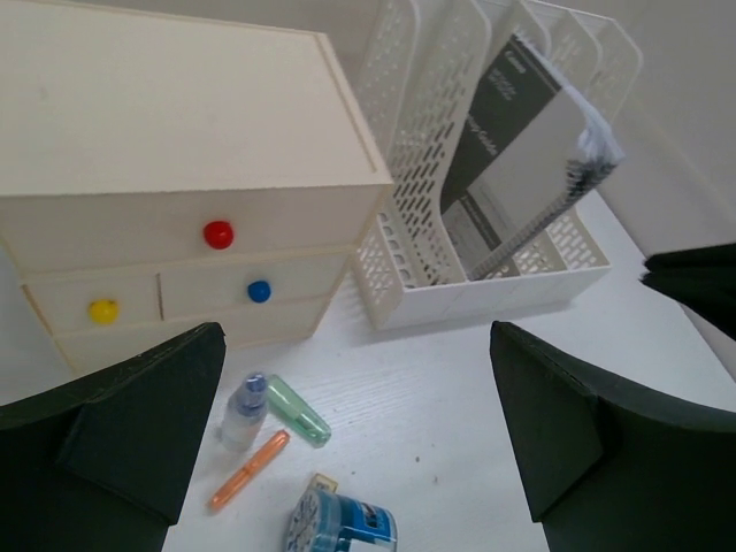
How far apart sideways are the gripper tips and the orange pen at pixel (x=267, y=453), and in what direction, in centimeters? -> Around 8.6 cm left.
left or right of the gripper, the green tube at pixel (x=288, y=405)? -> From what I can see, left.
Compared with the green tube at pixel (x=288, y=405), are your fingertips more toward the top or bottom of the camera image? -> The fingertips are closer to the top edge than the green tube at pixel (x=288, y=405).
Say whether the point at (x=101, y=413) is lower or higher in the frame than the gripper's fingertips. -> In the frame, the point at (x=101, y=413) appears lower than the gripper's fingertips.
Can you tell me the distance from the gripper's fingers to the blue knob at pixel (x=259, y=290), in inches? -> Roughly 9.0 in.
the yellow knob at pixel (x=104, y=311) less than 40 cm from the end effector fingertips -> yes
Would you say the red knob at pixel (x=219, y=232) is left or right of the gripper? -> Left for the red knob at pixel (x=219, y=232).
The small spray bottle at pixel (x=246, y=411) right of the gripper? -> no
